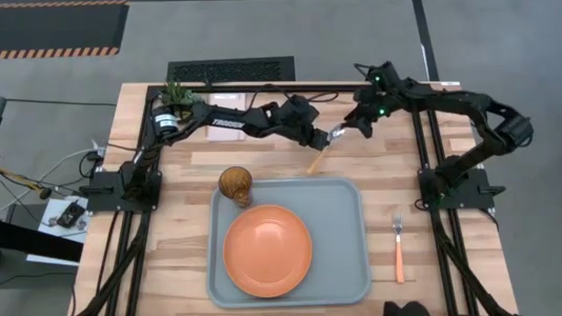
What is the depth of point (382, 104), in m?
0.950
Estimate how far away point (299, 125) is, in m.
0.961
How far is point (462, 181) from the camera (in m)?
0.946
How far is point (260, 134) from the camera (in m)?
0.888
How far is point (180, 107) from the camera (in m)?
0.782
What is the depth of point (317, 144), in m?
0.922
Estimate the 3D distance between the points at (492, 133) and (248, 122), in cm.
54.1
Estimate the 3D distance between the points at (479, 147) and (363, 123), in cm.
28.7
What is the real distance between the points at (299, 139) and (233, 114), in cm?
23.4
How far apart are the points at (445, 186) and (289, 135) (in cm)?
45.2
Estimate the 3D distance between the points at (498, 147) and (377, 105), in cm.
34.2
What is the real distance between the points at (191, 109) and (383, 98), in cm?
52.9
